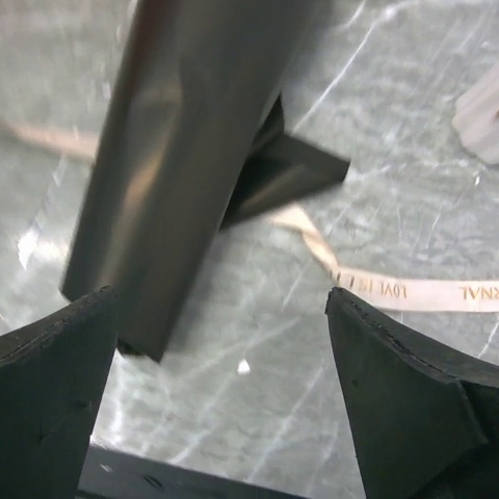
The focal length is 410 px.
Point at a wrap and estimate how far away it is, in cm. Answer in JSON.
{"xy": [192, 146], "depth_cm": 25.4}
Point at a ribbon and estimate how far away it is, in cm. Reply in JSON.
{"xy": [447, 293], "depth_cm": 32.8}
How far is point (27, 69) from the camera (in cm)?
32.6
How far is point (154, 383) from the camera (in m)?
0.280
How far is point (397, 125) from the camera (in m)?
0.364
